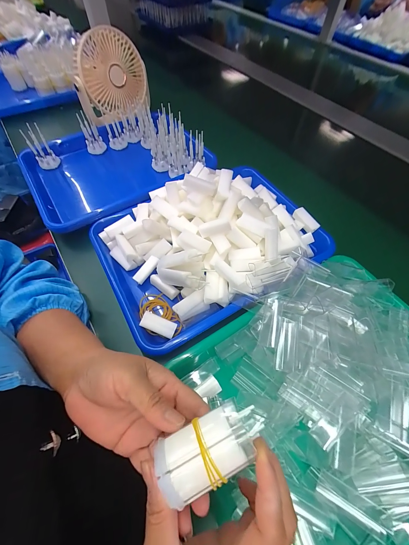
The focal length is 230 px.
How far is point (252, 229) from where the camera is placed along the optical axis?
326 mm

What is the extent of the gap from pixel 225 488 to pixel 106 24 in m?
0.751

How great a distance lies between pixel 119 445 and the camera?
0.193 meters

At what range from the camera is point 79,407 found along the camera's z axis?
7.46 inches

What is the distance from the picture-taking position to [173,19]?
91.7cm

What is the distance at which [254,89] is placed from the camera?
0.860m

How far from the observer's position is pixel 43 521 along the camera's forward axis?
0.165 metres

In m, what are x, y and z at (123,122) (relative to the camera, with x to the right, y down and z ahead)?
(-0.177, -0.326, 0.496)

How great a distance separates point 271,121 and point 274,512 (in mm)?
1241

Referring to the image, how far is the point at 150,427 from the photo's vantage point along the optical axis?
19.5cm

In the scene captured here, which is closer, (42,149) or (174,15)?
(42,149)

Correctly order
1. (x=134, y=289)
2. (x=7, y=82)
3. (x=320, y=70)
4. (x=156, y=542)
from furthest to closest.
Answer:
(x=320, y=70)
(x=7, y=82)
(x=134, y=289)
(x=156, y=542)

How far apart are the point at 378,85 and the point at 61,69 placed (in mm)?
1334

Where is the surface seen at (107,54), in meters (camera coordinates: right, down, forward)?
(-0.187, -0.420, 0.441)

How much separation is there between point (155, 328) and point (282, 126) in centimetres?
118.5

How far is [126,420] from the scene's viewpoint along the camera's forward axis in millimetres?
194

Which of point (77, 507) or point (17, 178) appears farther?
point (17, 178)

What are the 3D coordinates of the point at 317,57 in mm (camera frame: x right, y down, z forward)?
(474, -904, 959)

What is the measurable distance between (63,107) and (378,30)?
111.0cm

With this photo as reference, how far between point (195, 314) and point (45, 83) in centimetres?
71.7

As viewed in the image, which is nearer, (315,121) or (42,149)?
(42,149)

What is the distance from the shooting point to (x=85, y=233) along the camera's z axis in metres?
0.383

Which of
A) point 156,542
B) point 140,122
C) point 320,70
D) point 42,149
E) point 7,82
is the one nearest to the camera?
point 156,542
